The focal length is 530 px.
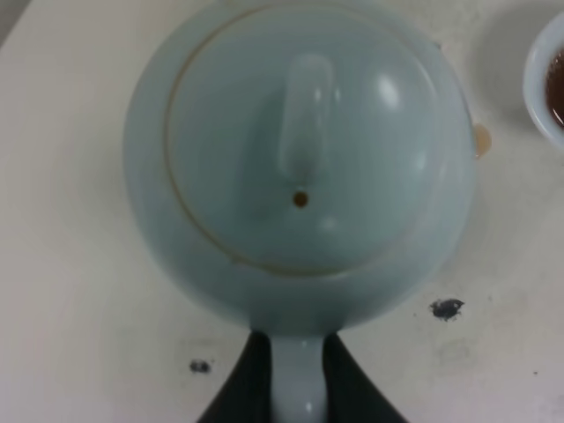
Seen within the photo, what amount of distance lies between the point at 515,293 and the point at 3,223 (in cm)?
25.0

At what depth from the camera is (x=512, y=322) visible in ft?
0.702

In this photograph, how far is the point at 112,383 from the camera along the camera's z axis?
0.848 ft

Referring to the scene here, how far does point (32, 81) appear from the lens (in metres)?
0.284

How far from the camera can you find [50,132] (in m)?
0.279

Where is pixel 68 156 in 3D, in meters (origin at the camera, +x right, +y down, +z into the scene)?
(-0.111, -0.030, 0.275)

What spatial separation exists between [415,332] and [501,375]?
3.6cm

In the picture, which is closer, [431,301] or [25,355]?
[431,301]

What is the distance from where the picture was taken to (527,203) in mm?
216

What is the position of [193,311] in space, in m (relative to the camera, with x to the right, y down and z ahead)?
(-0.044, 0.045, 0.250)

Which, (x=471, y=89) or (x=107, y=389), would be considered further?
(x=107, y=389)

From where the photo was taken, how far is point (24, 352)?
272 millimetres

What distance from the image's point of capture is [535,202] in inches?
8.46

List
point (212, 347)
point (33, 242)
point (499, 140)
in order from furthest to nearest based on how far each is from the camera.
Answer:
point (33, 242) > point (212, 347) > point (499, 140)

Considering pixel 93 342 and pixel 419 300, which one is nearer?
pixel 419 300

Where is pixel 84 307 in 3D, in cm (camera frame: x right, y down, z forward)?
(-10.0, 4.6, 26.5)

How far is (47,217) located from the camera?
27.5cm

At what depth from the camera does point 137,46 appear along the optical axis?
0.884 feet

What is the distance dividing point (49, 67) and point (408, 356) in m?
0.229

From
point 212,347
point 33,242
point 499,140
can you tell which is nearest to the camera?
point 499,140

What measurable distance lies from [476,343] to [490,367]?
1.1 cm

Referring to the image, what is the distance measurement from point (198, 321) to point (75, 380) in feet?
0.234

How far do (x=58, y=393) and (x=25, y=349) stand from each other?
29 millimetres
